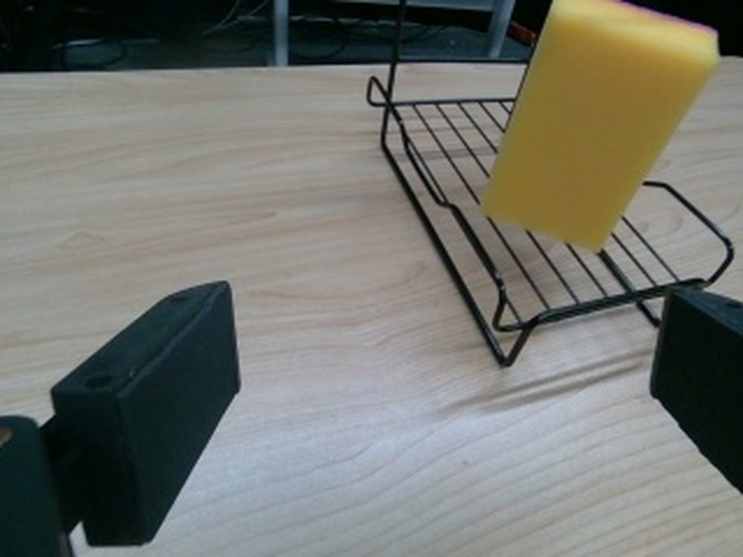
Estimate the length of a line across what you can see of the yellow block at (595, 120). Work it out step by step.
Physical span ~ 6.6 cm
Opposite edges: (521, 93), (663, 145)
Apparent span = sqrt((663 - 521)**2 + (145 - 93)**2) = 151 px
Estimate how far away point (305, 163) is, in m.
0.338
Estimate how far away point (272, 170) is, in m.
0.328
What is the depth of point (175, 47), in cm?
161.2
